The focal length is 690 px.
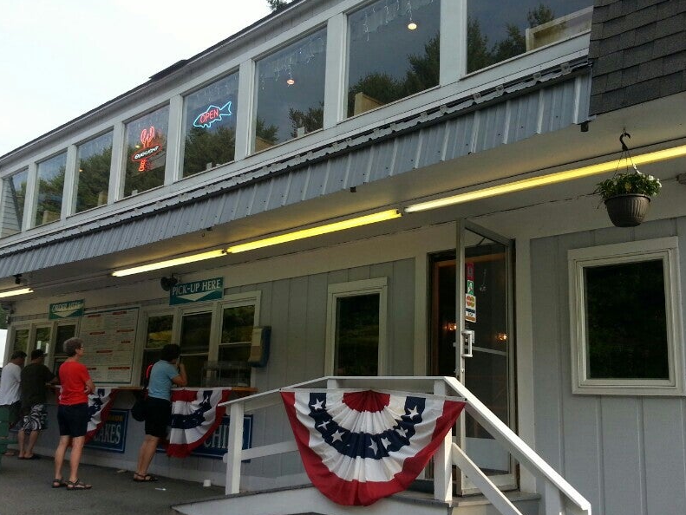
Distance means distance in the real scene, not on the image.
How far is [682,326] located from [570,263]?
3.61 ft

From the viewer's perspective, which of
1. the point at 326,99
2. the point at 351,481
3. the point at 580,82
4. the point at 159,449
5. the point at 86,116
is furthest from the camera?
the point at 86,116

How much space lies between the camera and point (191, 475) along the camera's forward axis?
9.05m

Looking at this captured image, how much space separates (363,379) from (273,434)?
3.05 m

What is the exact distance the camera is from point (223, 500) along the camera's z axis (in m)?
6.41

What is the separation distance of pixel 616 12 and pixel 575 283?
7.89 feet

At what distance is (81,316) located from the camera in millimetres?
11959

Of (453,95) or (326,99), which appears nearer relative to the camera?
(453,95)

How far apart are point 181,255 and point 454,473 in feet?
16.5

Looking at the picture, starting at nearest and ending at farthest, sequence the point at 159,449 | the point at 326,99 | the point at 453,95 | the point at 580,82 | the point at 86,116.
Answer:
the point at 580,82
the point at 453,95
the point at 326,99
the point at 159,449
the point at 86,116

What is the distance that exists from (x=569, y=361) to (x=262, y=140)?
4904 millimetres

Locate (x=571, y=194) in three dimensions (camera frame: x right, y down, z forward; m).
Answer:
(2.02, -0.56, 6.11)

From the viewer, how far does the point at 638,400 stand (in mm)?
5453

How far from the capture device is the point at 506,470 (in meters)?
5.95

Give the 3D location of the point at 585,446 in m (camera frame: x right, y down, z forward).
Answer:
(2.02, 1.58, 5.68)

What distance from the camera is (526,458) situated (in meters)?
4.25

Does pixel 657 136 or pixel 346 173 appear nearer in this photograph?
pixel 657 136

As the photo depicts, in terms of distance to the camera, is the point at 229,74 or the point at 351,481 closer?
the point at 351,481

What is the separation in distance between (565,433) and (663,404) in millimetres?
861

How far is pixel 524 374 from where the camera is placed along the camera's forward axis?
244 inches

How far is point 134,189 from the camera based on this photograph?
10757 mm

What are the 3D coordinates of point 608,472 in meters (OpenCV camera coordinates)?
(2.14, 1.74, 5.51)

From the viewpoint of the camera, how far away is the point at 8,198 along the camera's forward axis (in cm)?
1388
